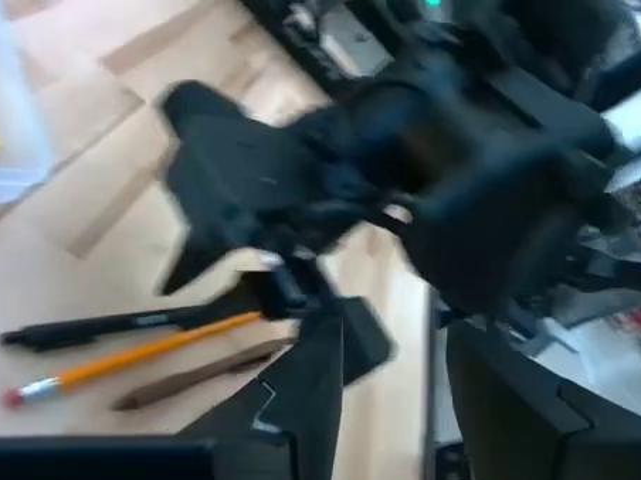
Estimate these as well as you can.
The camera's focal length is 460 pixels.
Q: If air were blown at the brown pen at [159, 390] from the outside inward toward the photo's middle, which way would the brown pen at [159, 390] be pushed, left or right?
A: Right.
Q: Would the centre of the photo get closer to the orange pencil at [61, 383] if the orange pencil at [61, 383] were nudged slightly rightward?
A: Yes.
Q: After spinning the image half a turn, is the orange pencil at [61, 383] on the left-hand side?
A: No.
